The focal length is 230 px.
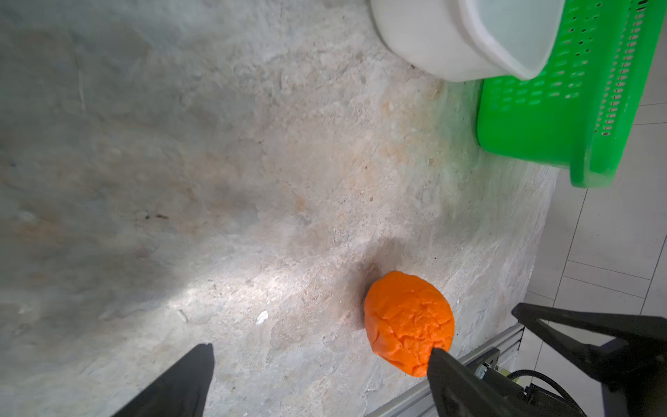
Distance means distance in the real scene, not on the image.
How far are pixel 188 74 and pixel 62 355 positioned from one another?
0.12 meters

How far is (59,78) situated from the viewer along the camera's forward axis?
0.267 feet

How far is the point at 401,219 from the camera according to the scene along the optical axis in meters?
0.21

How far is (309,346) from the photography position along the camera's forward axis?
0.582 ft

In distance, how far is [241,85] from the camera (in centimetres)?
11.6

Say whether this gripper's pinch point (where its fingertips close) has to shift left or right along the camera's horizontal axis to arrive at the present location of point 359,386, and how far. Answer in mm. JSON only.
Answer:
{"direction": "right", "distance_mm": 34}

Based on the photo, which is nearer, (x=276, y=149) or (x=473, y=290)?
(x=276, y=149)

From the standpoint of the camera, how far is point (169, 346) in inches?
4.70

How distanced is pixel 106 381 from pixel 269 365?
85 millimetres

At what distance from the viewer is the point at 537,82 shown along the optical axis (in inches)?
8.09

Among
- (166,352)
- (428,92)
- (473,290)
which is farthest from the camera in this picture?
(473,290)

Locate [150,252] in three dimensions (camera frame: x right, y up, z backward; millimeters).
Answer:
(-80, -14, -108)

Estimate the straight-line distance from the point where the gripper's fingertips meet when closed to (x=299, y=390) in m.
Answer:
0.11

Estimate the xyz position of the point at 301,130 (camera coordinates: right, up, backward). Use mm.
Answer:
(-14, 50, -140)

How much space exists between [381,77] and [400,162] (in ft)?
0.21

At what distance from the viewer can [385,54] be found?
165 millimetres

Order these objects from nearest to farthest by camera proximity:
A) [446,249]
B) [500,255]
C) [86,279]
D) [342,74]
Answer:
1. [86,279]
2. [342,74]
3. [446,249]
4. [500,255]

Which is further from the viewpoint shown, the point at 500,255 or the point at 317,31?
the point at 500,255

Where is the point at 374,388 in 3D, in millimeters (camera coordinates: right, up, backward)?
(53, -165, -242)

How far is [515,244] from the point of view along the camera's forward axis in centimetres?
43.8

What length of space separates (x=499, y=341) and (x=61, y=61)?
664 mm

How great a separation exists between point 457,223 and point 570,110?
0.14 meters

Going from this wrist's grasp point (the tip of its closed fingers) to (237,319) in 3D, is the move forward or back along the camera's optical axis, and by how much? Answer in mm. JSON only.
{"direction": "forward", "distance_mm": 43}

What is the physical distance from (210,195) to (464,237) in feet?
1.00

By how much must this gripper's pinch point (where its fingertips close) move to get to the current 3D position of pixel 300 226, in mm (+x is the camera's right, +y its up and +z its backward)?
(-16, 46, -57)

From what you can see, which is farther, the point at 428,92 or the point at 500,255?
the point at 500,255

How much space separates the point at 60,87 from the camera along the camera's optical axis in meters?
0.08
